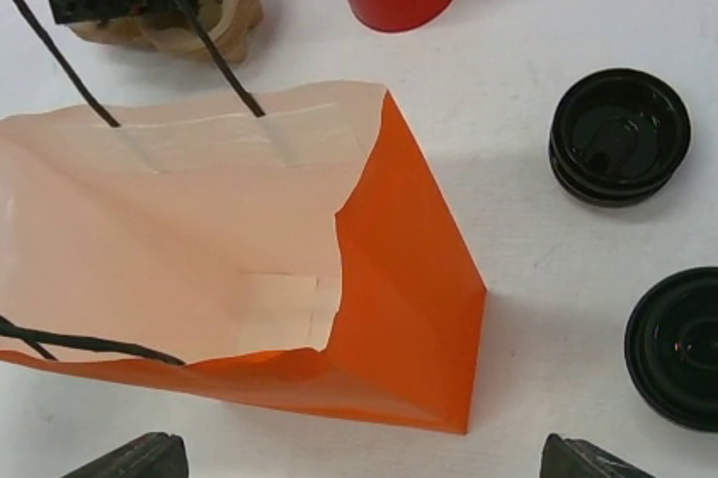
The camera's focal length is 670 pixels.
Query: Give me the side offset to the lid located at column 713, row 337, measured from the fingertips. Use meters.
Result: Right by 0.183 m
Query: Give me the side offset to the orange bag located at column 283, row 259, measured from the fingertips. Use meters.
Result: Left by 0.057 m
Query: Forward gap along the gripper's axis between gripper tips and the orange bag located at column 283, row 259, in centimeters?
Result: ~28.2 cm
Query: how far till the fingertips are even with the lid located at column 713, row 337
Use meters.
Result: ~0.138 m
